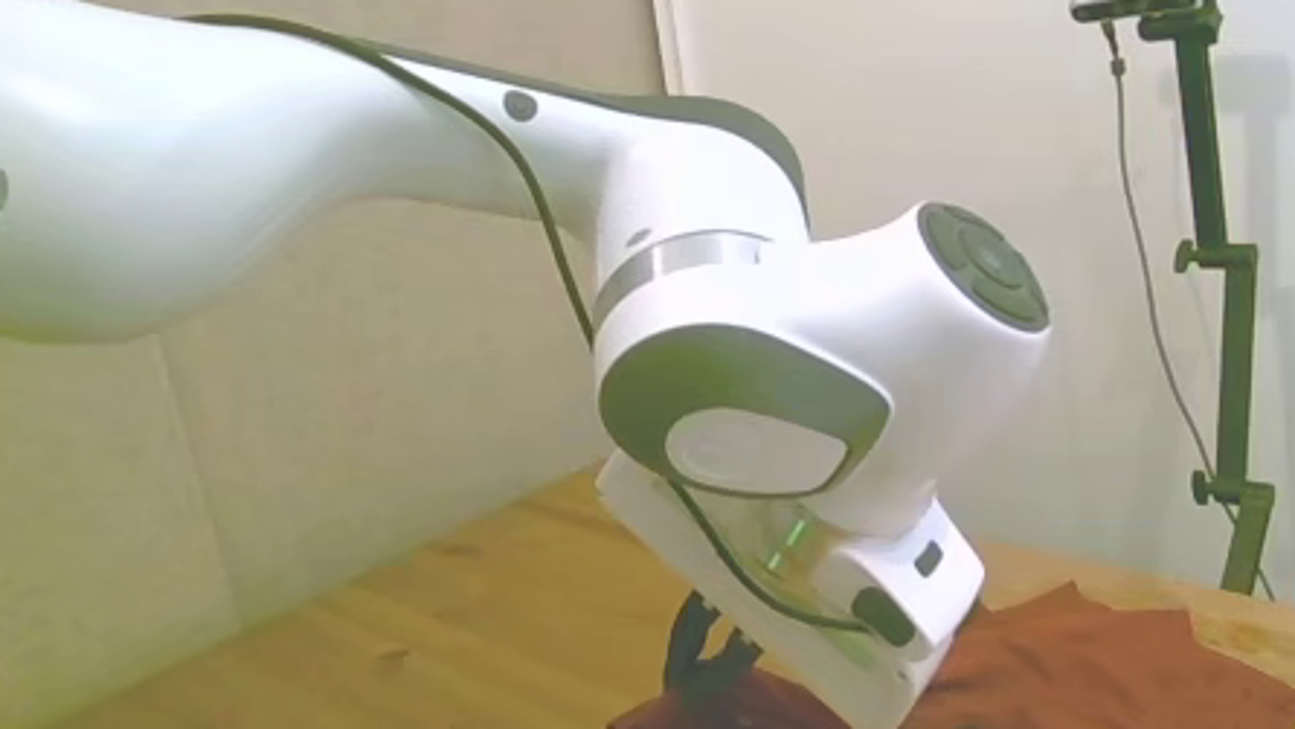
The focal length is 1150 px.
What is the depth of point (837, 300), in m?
0.426
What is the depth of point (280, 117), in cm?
38.3
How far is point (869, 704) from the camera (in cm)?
56.0
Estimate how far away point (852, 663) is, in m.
0.556
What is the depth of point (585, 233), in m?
0.511
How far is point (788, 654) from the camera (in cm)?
57.7
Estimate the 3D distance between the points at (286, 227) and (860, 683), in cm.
33.6
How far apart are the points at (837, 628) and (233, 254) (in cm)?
32.3
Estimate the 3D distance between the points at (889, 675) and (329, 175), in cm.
33.3
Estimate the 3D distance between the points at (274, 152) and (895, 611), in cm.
31.3
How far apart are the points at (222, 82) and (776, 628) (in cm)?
35.6
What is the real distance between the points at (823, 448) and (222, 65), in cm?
24.5
